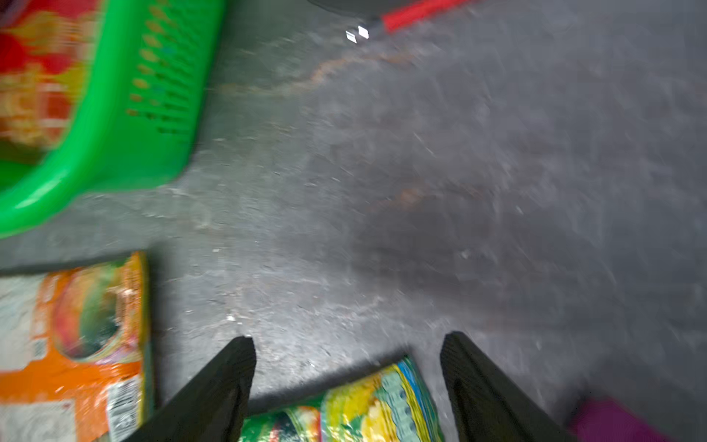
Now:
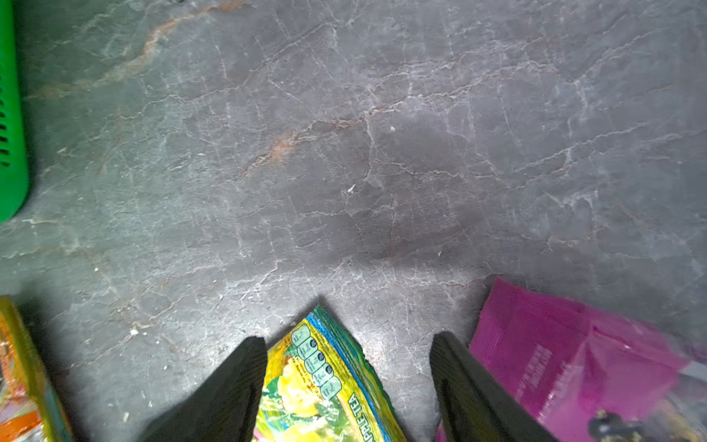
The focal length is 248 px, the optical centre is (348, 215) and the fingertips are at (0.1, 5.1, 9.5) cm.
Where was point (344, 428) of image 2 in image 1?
out of view
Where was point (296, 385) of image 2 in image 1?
[379, 430]
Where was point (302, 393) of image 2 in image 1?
[383, 440]
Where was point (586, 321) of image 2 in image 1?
out of view
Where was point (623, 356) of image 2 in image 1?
out of view
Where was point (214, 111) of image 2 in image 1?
[358, 145]
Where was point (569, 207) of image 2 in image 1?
[687, 346]
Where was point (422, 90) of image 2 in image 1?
[557, 183]
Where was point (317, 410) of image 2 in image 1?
out of view
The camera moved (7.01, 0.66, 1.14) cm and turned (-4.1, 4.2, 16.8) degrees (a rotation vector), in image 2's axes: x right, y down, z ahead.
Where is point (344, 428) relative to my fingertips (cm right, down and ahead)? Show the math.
Same point in image 1: out of view, so can't triangulate
Depth by eye ≈ 14.5 cm
Right of the camera ≈ -0.2 cm
Down from the camera ≈ 11.7 cm
From the fingertips = (right, down, depth) − fingertips = (-0.2, 11.7, 14.5) − (0.1, 5.1, 9.5) = (-0.3, 6.6, 5.0) cm
Between the fingers? no
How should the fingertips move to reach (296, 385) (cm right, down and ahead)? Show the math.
Same point in image 1: (379, 430)
Lens distortion: small
Corrected for the turn = (379, 430) rotated by (4.1, -4.2, -16.8) degrees = (414, 384)
Disparity in x = 414 − 296 = 118 px
Pixels from centre = 414 − 348 = 66 px
Depth = (focal length × move right − pixels from centre × move ahead) / disparity = (248 × 7.01 − 66 × 1.14) / 118 = (1738.48 − 75.24) / 118 = 1663.24 / 118 = 14.1 cm
Right of the camera ≈ -3.0 cm
Down from the camera ≈ 9.1 cm
From the fingertips = (right, down, depth) − fingertips = (-3.0, 9.1, 14.1) − (0.1, 5.1, 9.5) = (-3.1, 4.0, 4.6) cm
Between the fingers? no
